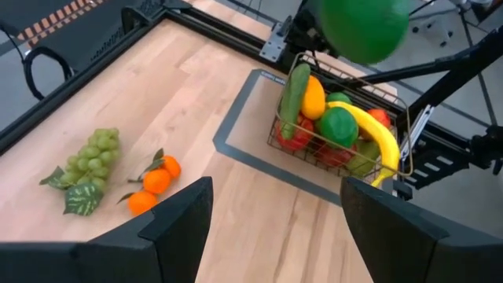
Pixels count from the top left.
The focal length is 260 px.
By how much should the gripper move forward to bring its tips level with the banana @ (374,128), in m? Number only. 0.369
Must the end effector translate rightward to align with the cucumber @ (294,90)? Yes
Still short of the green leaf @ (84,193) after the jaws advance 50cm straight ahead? No
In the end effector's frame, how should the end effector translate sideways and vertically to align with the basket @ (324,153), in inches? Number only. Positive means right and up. [5.1, -5.4]
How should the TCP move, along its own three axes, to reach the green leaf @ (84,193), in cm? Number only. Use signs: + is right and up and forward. [-26.2, -14.2, 22.9]
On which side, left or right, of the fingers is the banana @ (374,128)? right
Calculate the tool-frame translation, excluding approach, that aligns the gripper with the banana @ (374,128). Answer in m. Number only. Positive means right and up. [0.219, -0.082]
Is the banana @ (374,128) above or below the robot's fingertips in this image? Above
